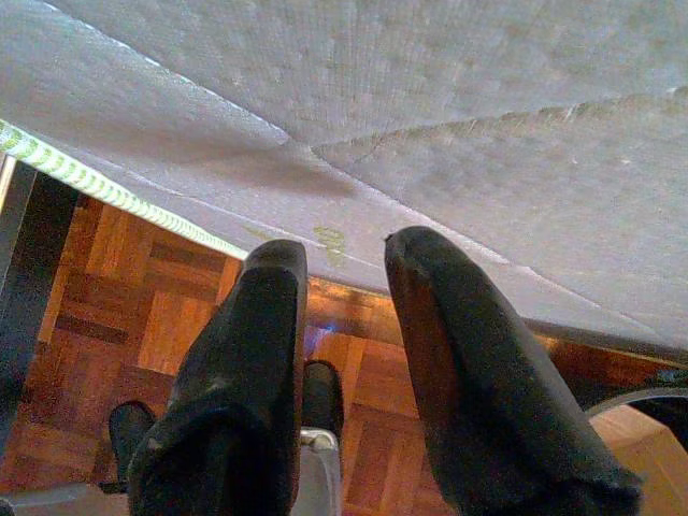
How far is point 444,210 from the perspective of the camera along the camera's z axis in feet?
0.463

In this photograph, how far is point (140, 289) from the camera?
0.716 m

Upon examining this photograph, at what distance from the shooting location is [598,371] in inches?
26.89

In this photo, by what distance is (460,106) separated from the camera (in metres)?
0.083

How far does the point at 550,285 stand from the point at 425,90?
0.189m

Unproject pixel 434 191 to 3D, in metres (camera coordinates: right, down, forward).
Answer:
(0.026, -0.018, 0.125)

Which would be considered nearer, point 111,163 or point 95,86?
point 95,86

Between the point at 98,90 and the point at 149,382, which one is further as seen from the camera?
the point at 149,382

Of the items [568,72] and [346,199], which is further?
[346,199]

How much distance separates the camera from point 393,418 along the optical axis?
2.247 feet

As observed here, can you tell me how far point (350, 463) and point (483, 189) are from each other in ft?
2.186

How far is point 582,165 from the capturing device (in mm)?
92

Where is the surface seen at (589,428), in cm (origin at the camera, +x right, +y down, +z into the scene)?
(3.5, 2.5, 6.2)

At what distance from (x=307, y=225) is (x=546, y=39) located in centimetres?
16.6

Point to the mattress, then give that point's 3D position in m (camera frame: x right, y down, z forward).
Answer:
(452, 97), at (0.020, -0.029, 0.080)

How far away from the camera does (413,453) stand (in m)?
0.681

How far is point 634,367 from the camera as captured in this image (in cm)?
67.2

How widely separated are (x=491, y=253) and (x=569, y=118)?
11.1 centimetres
